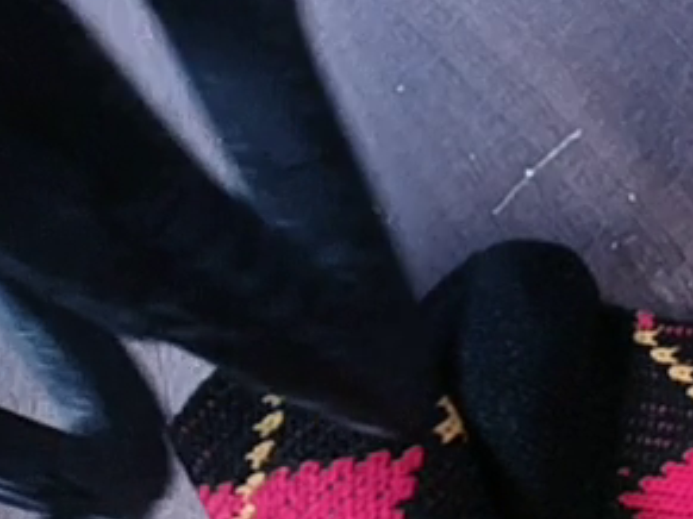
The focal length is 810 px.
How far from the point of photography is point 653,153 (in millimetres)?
107

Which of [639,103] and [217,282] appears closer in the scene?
[217,282]

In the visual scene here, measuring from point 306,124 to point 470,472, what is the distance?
0.042 metres

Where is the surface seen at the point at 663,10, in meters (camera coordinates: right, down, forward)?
(0.048, -0.038, 0.112)

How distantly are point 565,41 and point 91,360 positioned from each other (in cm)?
8.6

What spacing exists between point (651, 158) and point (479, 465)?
1.96 inches

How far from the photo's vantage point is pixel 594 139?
0.115m

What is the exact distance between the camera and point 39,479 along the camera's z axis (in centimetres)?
8.6

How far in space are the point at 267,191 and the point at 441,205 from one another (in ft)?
0.190

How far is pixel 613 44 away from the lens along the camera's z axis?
0.117 m

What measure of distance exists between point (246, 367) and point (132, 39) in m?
0.183

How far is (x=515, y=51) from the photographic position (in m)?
0.129

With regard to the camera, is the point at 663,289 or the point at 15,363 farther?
the point at 15,363

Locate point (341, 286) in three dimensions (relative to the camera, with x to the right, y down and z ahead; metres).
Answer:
(0.000, 0.002, 0.073)

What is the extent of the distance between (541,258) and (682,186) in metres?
0.023

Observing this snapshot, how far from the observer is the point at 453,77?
13.7 centimetres

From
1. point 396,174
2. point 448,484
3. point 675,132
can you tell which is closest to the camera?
point 448,484

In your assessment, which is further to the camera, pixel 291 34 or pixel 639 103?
pixel 639 103

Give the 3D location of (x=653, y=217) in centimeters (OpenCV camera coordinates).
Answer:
(4.2, -0.5, 10.5)

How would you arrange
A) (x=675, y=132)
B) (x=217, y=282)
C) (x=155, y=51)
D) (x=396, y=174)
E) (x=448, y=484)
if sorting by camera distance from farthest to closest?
(x=155, y=51), (x=396, y=174), (x=675, y=132), (x=448, y=484), (x=217, y=282)

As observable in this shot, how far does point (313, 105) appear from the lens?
0.076 metres

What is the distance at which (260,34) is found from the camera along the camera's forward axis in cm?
7.3

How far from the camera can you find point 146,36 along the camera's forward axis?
8.60 inches
